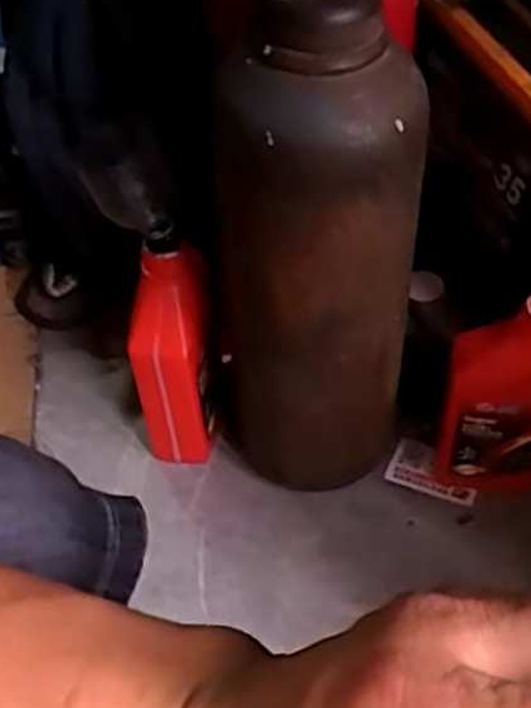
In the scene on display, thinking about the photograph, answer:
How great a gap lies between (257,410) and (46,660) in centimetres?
48.3

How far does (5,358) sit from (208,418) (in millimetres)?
258

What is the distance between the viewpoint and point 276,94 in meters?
0.55

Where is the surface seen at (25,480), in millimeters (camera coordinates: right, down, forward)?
(-101, 54, 378)

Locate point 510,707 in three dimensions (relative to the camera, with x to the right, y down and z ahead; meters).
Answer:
(0.054, 0.078, 0.186)

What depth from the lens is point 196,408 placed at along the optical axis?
0.81 metres

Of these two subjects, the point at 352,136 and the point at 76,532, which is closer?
the point at 76,532

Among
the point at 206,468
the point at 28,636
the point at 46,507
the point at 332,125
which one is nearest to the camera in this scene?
the point at 28,636

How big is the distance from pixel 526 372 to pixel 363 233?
8.14 inches

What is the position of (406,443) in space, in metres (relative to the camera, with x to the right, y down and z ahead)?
(0.142, 0.090, 0.861)

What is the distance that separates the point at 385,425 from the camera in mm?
782

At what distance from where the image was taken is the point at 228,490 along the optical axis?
0.83 meters

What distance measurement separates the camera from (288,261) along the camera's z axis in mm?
615

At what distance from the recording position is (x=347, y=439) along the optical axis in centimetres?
75.0

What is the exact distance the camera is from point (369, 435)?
76.4 cm

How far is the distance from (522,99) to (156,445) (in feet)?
1.51

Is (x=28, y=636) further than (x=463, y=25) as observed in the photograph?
No

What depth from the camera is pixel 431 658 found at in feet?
0.66

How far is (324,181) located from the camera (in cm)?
56.3

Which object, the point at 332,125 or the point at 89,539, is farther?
the point at 332,125

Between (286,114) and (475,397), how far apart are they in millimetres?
305

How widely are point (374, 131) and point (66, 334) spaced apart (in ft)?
1.80

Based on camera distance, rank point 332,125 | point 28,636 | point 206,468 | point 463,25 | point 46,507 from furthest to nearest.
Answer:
point 206,468 > point 463,25 > point 332,125 > point 46,507 > point 28,636
